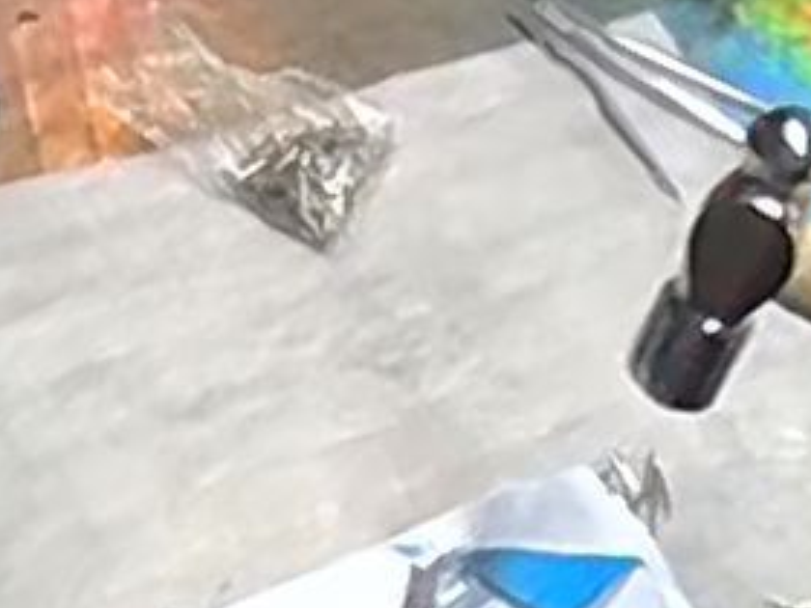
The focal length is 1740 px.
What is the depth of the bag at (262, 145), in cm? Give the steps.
Edge pixels: (105, 64), (357, 210)
Physical size ≈ 9.9 cm
Size in the image = √((357 - 105)² + (210 - 64)²) = 291 px
Depth = focal length · physical size / size in the image = 1740 · 9.9 / 291 = 59.2 cm
